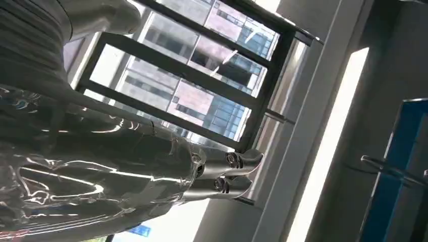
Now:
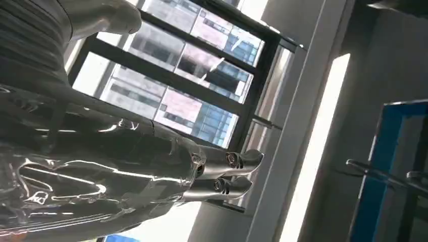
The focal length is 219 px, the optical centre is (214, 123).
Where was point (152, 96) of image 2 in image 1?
[165, 88]
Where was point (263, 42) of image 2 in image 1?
[277, 34]
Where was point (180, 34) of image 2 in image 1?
[193, 25]
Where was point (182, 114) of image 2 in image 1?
[194, 107]
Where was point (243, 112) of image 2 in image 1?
[255, 106]
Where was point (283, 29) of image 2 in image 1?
[299, 21]
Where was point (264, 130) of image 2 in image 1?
[276, 124]
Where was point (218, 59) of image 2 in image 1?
[231, 51]
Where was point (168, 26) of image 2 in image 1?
[181, 18]
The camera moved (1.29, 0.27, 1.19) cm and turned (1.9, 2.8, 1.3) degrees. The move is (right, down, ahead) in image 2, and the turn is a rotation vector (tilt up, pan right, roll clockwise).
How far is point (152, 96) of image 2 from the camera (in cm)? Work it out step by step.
In image 1: (165, 88)
Lens distortion: small
With the camera's turn undone = (165, 88) rotated by (-1.9, -2.8, -1.3) degrees = (153, 96)
Disparity in x = 153 - 152 = 1 px, too small to triangulate
Depth ≈ 276.3 cm
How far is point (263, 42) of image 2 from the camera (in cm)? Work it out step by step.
In image 1: (277, 34)
Lens distortion: small
With the camera's turn undone = (277, 34) rotated by (-1.9, -2.8, -1.3) degrees = (263, 42)
Disparity in x = 263 - 263 = 0 px, too small to triangulate
Depth ≈ 302.2 cm
